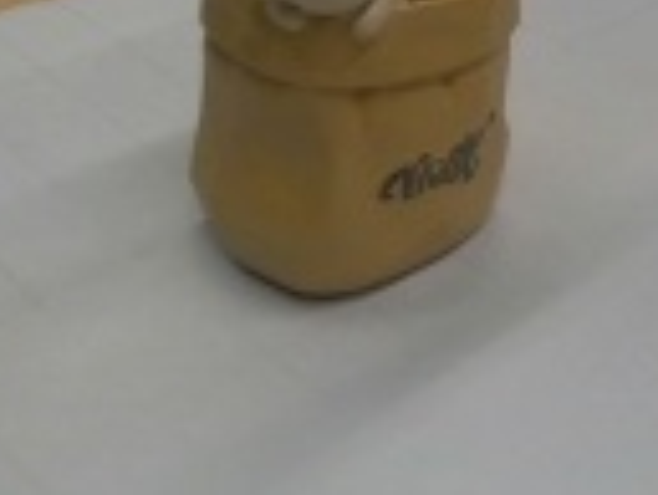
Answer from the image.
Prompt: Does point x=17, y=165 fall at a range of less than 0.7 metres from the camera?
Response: yes

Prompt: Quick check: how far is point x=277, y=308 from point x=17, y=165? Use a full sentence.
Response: In the real scene, point x=277, y=308 and point x=17, y=165 are separated by 0.101 metres, point to point.

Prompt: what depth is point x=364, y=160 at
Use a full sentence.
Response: Point x=364, y=160 is at a depth of 0.258 metres.

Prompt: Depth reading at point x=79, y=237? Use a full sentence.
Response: The distance from the camera to point x=79, y=237 is 0.305 metres.

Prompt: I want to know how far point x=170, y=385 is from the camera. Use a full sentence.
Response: Point x=170, y=385 sits 0.261 metres from the camera.

